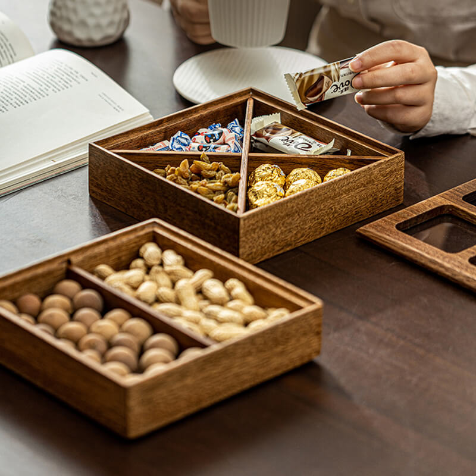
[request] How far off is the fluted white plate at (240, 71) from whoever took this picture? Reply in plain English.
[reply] 47.1 inches, roughly.
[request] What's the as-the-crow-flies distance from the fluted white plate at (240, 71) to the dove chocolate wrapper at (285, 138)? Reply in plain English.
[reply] I get 9.2 inches.
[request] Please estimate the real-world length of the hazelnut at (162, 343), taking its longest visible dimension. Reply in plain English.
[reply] close to 0.8 inches
